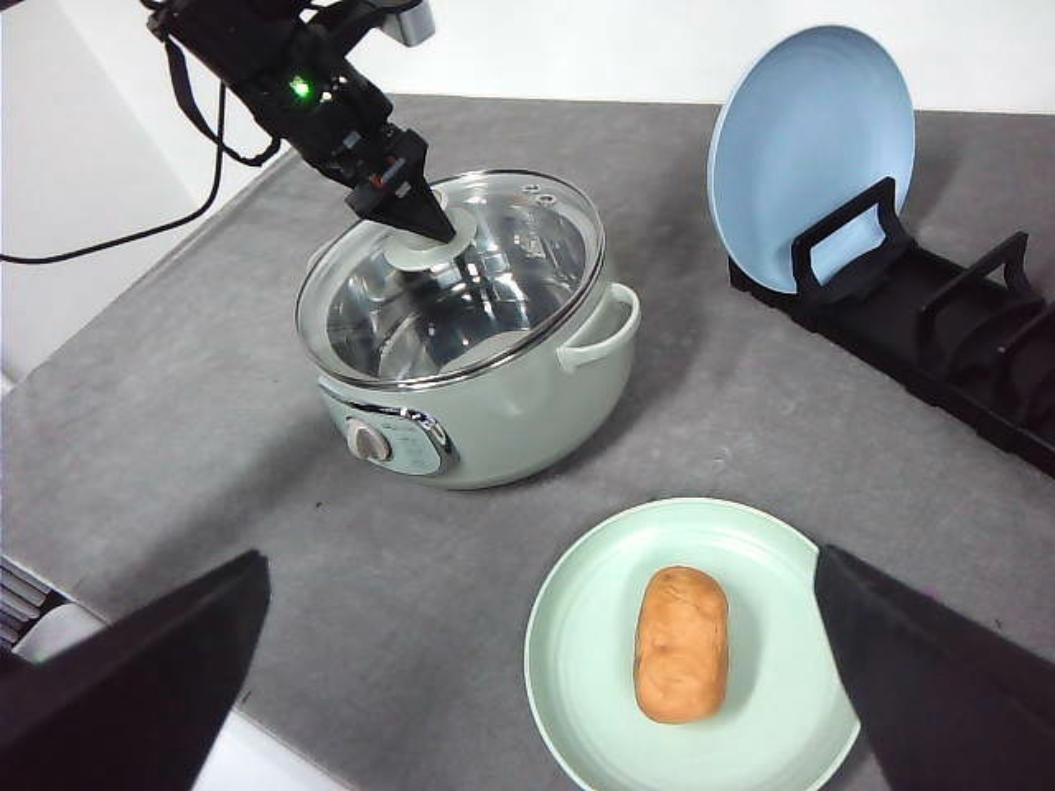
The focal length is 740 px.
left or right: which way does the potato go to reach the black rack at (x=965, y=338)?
Right

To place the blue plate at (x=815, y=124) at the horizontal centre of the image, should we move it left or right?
Left

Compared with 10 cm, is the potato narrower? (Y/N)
Y

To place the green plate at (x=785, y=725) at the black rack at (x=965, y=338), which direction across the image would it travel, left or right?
Right

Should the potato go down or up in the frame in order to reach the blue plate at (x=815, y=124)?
Up

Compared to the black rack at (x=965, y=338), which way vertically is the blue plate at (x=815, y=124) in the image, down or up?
Up

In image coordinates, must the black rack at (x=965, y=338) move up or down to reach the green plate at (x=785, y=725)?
Down

